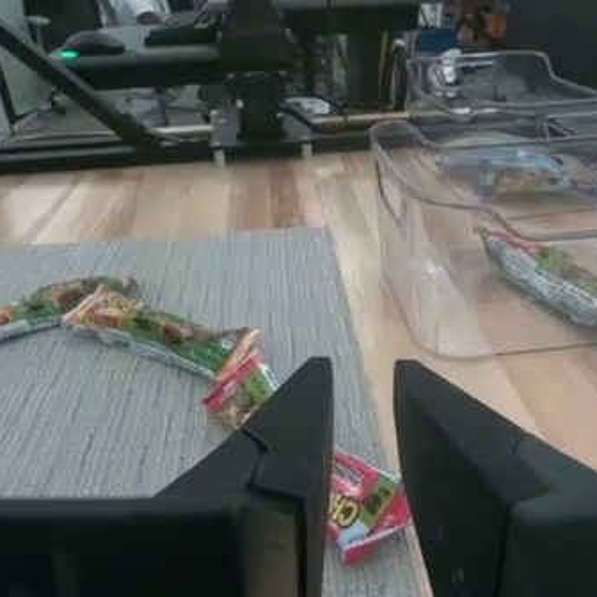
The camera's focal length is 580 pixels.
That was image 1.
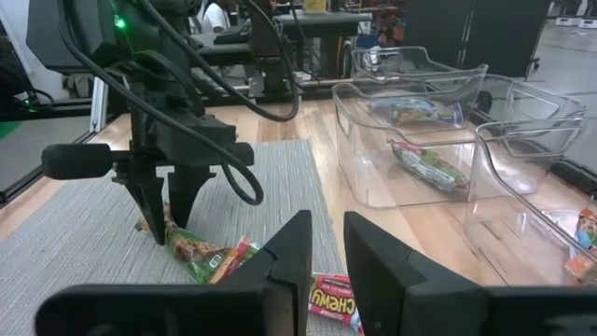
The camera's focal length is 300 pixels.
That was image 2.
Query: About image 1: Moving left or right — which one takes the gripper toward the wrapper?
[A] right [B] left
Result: B
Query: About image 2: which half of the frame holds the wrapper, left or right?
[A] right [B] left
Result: A
